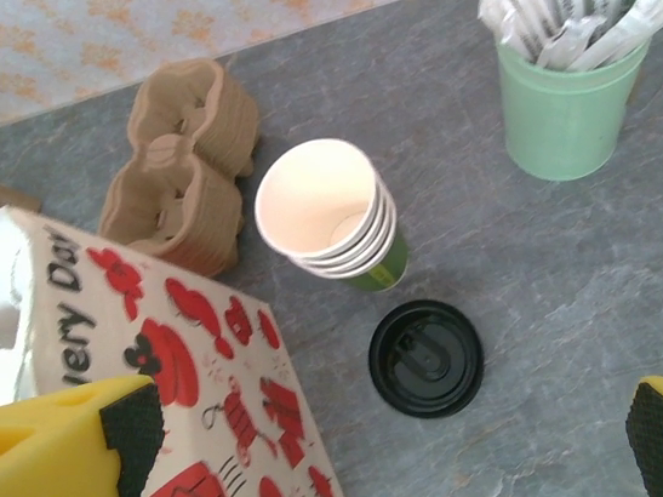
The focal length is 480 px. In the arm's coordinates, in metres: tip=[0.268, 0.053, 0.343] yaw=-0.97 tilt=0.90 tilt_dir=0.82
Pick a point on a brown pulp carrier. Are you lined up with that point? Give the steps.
Brown pulp carrier: at (183, 163)
Going straight down, the gripper lands at: (504, 419)
Error right in the image ≈ -0.264 m
Error up in the image ≈ 0.222 m
Image right, in the arm's axes = (cos(yaw), sin(yaw)) = (cos(-0.97), sin(-0.97)) = (0.565, -0.825)
Image up, in the arm's axes = (-sin(yaw), cos(yaw)) = (0.825, 0.565)
Move = error right * image right + error up * image up = -0.264 * (0.565, -0.825) + 0.222 * (0.825, 0.565) = (0.034, 0.343) m
Target = tip + move = (0.268, 0.053) + (0.034, 0.343) = (0.302, 0.396) m
Length of the move = sqrt(0.034^2 + 0.343^2) = 0.345 m
Lined up (within 0.02 m)? 0.345 >= 0.02, so no
